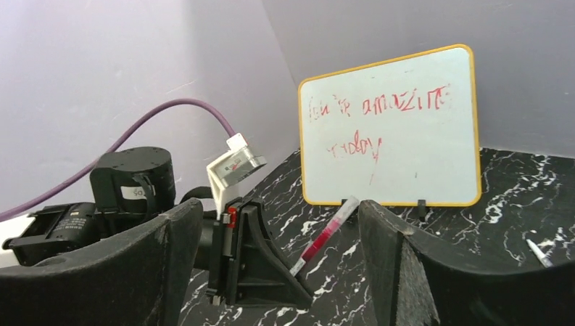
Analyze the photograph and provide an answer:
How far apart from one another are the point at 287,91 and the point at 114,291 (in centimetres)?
92.0

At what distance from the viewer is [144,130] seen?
0.715 meters

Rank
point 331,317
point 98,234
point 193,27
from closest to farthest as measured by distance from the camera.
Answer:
point 98,234, point 331,317, point 193,27

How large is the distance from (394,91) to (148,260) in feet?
1.894

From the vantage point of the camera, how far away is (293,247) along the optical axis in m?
0.639

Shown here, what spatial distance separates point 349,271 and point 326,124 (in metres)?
0.302

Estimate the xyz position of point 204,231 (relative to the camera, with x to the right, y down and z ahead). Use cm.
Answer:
(-8.3, 6.8, 31.4)

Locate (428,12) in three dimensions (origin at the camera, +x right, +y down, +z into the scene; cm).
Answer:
(27.0, -28.6, 59.3)

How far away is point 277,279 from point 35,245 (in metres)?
0.223

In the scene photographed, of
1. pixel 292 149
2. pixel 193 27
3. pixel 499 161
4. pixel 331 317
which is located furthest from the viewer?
pixel 292 149

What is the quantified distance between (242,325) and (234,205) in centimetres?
32.7

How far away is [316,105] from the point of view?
2.244 feet

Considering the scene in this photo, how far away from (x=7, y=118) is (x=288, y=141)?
25.78 inches

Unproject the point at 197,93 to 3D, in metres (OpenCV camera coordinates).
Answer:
(-0.220, -0.171, 0.781)

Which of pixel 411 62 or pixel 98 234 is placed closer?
pixel 98 234

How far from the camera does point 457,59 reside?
529mm

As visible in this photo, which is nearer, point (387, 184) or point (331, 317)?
point (331, 317)

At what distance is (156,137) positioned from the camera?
0.734m

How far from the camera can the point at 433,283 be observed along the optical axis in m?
0.071

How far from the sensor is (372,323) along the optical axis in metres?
0.451

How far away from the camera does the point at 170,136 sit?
75.5 cm

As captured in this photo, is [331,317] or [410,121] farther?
[410,121]

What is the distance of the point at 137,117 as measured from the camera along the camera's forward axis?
27.58 inches
